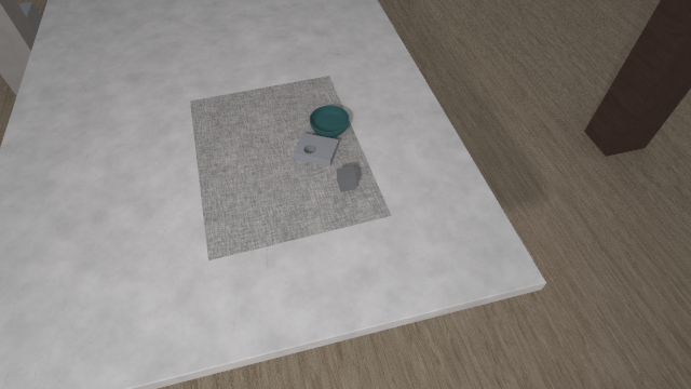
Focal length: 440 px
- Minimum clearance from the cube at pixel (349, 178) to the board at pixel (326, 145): 3.8 centimeters
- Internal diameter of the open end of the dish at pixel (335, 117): 8.4 centimeters
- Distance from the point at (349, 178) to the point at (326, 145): 11.7 centimeters
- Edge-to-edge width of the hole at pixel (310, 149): 2.6 centimeters
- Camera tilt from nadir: 38°
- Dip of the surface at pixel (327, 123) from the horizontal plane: 0°
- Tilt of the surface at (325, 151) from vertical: 90°
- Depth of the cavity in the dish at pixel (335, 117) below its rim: 2.0 centimeters
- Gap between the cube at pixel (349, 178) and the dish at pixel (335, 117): 11.0 centimeters
